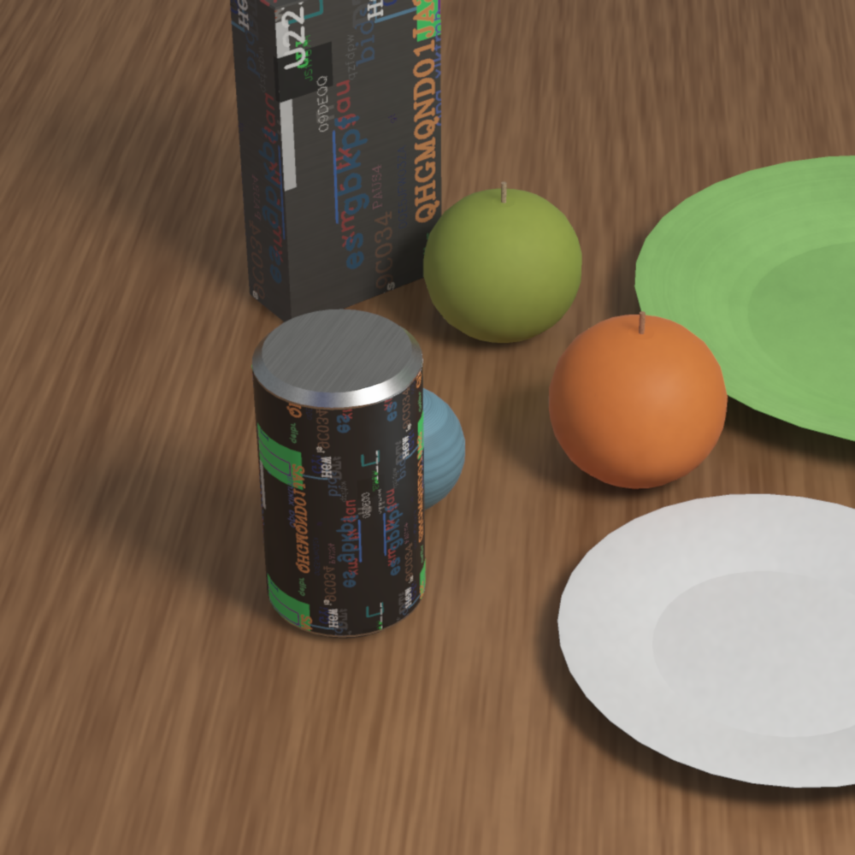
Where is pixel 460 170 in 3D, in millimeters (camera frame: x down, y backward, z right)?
(-142, -1197, 18)

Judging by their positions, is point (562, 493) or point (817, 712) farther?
point (562, 493)

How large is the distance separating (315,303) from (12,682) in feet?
0.937

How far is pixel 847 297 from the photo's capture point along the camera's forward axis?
42.51 inches

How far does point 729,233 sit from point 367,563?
13.79 inches

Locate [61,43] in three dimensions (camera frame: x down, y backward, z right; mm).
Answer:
(-237, -1332, -225)

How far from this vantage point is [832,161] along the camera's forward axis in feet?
3.791

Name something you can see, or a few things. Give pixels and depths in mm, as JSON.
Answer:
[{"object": "can", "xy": [341, 471], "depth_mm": 827}]

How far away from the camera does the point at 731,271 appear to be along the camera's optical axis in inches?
43.04

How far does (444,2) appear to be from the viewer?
1.374 m

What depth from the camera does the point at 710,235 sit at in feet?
3.636

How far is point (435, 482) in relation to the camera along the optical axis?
91.9 cm

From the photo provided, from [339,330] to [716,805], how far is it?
23.2 cm

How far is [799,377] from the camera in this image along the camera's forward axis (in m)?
1.023

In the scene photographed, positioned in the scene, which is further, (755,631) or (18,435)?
(18,435)

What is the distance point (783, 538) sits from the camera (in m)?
0.915

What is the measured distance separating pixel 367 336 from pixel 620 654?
0.528ft

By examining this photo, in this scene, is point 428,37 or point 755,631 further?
point 428,37
